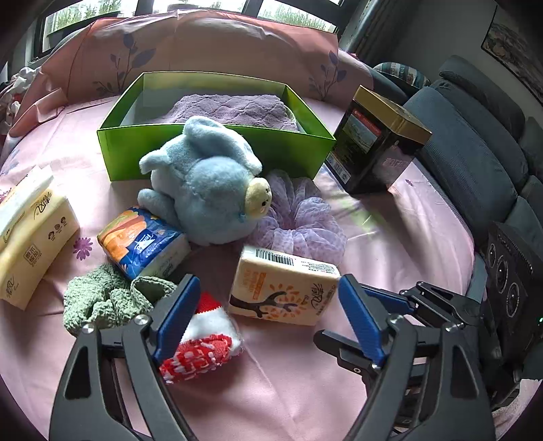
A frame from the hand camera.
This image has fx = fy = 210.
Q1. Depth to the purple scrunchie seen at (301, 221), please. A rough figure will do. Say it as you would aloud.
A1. twenty centimetres

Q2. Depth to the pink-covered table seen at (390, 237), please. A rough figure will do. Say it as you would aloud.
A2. twenty-seven centimetres

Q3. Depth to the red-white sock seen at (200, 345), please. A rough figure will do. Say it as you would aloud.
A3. ten centimetres

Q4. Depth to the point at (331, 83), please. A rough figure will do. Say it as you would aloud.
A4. fifty-five centimetres

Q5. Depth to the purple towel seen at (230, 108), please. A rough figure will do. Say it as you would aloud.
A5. twenty-eight centimetres

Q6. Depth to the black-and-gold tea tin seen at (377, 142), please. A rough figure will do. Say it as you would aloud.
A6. twenty-four centimetres

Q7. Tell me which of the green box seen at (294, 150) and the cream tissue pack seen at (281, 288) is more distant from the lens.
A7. the green box

